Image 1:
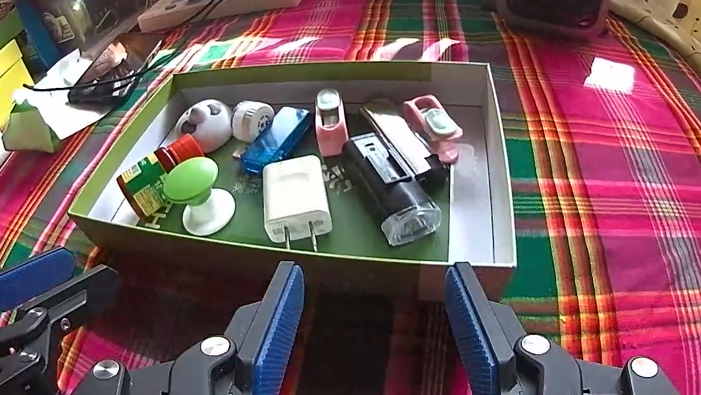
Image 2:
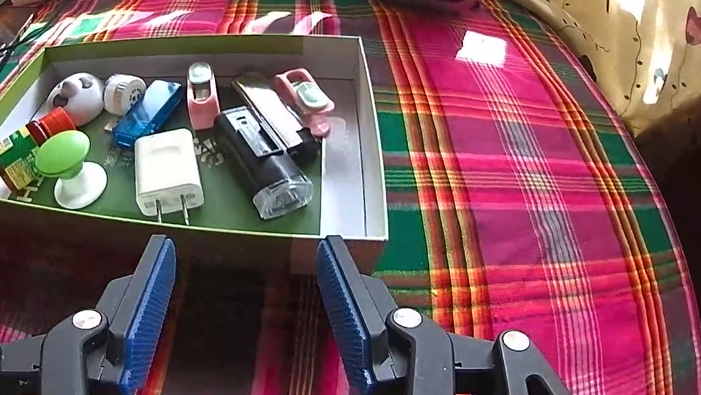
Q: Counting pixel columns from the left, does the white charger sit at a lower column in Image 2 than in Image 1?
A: yes
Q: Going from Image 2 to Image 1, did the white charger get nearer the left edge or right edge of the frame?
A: right edge
